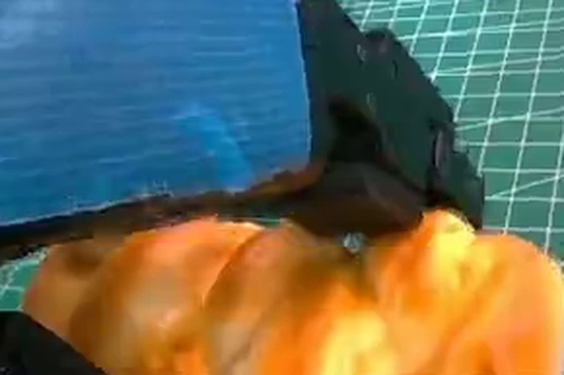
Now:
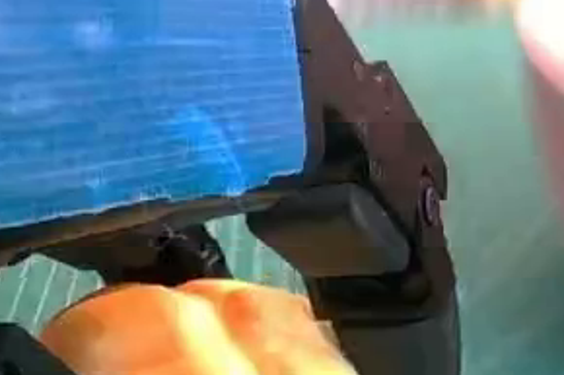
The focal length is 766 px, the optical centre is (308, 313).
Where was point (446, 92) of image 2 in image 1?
out of view
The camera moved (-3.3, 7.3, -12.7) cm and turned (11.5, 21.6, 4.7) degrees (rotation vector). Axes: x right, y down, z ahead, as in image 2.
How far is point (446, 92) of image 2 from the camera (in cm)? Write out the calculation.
Same point in image 1: out of view, so can't triangulate
Depth by eye ≈ 35.7 cm
